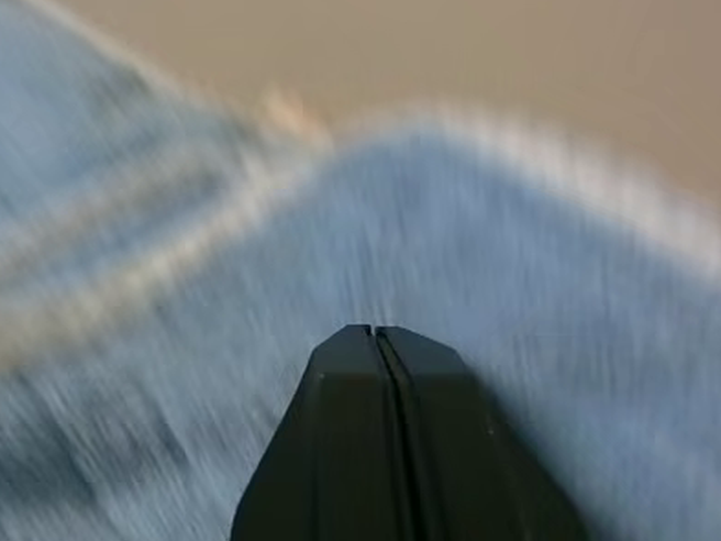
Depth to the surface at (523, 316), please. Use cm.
10.0 cm
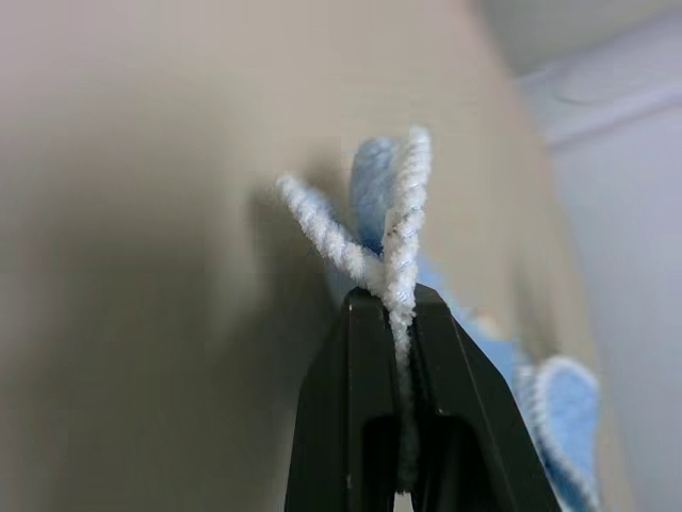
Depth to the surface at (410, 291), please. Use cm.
7.7 cm
